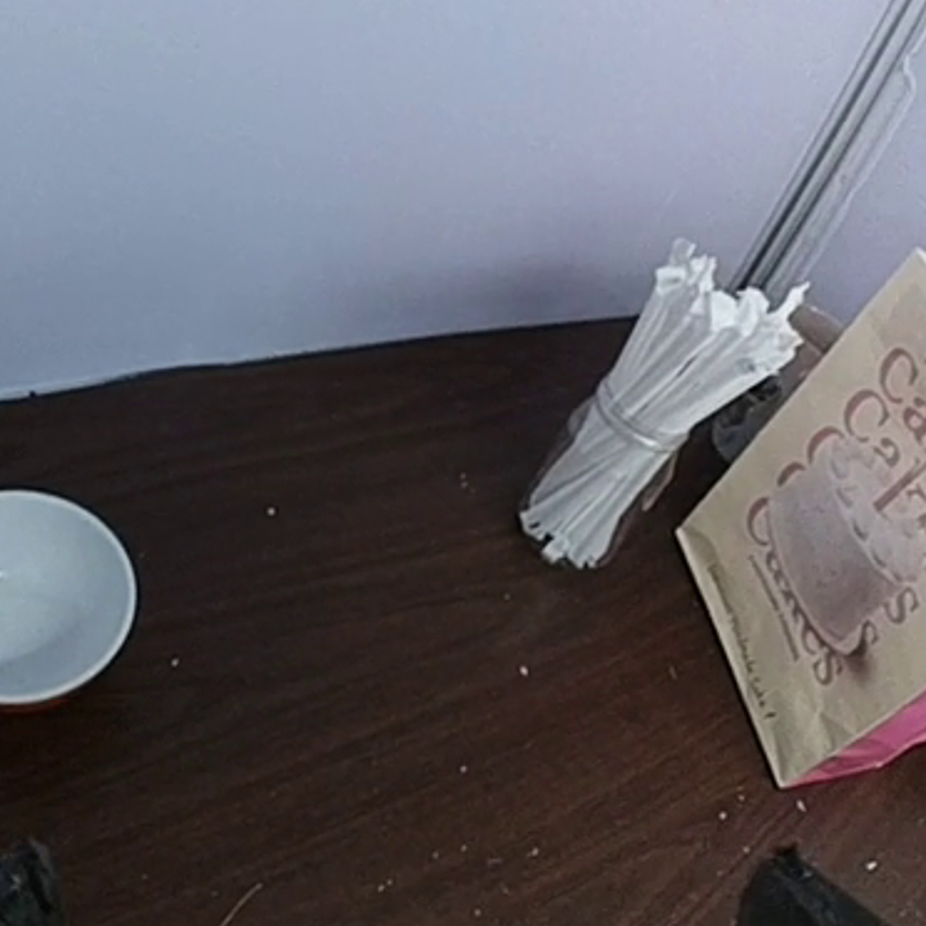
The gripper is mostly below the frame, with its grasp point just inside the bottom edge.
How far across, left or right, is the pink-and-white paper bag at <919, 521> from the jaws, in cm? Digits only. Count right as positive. +28.1
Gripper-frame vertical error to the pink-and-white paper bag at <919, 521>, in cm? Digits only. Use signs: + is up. -9.7
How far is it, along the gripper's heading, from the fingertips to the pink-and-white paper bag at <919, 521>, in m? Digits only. 0.291
